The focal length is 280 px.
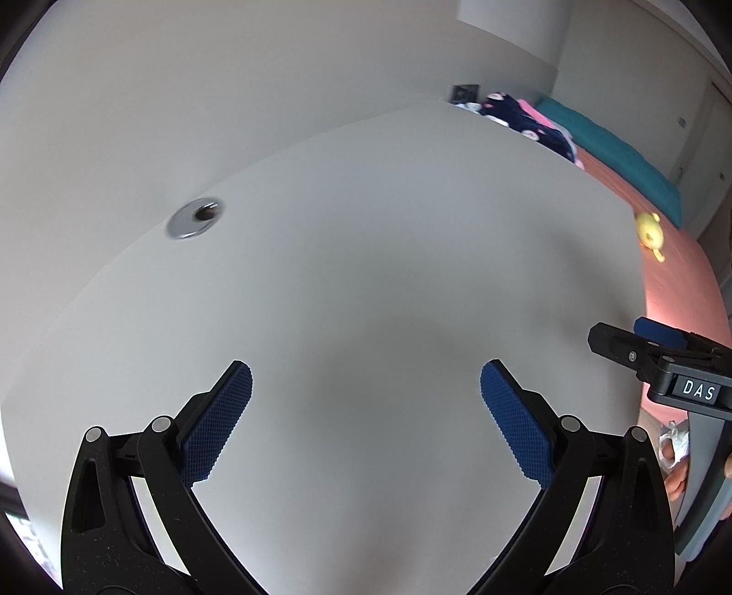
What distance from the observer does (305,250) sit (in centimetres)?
22.7

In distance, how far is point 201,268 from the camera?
0.688ft

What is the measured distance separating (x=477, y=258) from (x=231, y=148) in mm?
304

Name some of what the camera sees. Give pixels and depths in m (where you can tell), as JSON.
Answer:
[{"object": "white counter", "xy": [366, 275], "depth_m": 0.217}, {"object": "metal cable grommet", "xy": [194, 219]}]

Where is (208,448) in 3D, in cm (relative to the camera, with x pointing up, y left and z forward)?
(-4.8, 5.0, 6.8)

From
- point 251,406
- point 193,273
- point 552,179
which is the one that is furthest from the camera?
point 552,179

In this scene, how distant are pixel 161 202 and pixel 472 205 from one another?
0.35 m

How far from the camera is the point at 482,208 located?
28.2 cm

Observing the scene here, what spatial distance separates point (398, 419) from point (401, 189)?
22.9 cm

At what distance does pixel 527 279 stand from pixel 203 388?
0.27 metres

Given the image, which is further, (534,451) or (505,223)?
(505,223)

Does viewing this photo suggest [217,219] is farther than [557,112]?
No

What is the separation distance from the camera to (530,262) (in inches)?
9.49

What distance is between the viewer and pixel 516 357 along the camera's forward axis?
0.18 m

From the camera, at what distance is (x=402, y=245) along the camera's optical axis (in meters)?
0.24

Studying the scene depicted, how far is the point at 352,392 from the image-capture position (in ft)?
0.54

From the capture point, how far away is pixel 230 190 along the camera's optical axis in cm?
27.7

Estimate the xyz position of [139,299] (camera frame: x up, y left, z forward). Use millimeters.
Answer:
(-5, 198, 186)
